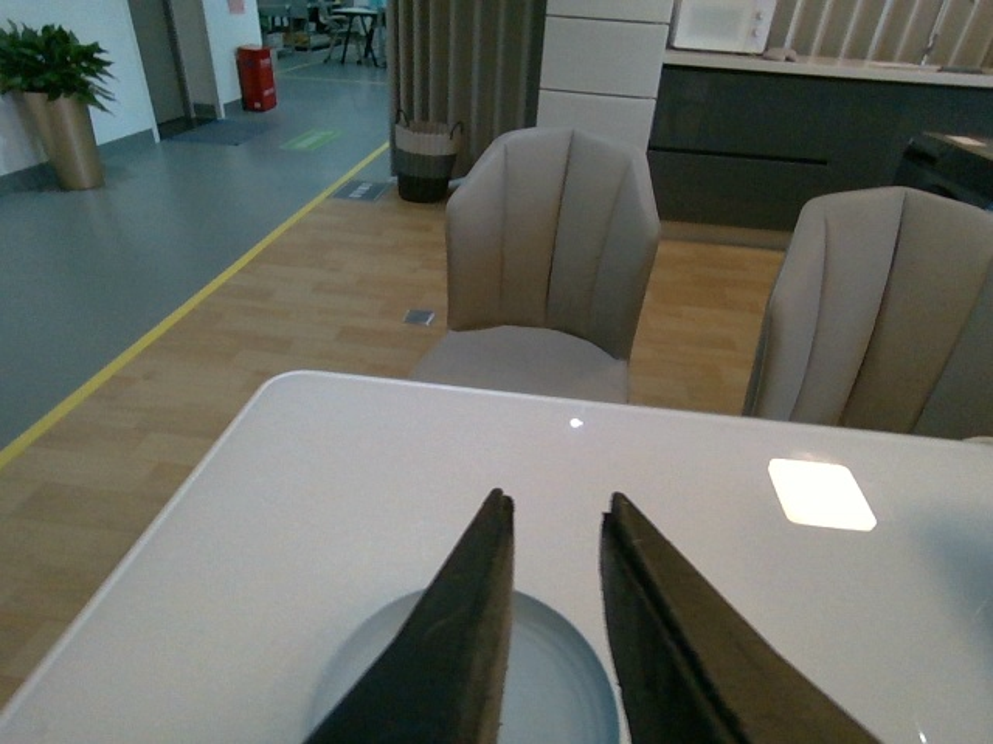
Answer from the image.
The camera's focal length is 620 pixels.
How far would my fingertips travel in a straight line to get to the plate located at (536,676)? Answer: Something like 376 millimeters.
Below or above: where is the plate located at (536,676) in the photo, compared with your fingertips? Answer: The plate located at (536,676) appears below the fingertips in the photo.
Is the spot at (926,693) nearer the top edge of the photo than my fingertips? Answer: No.
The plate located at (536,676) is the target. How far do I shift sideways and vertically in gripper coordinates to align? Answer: Move 20 millimeters right and 323 millimeters down.
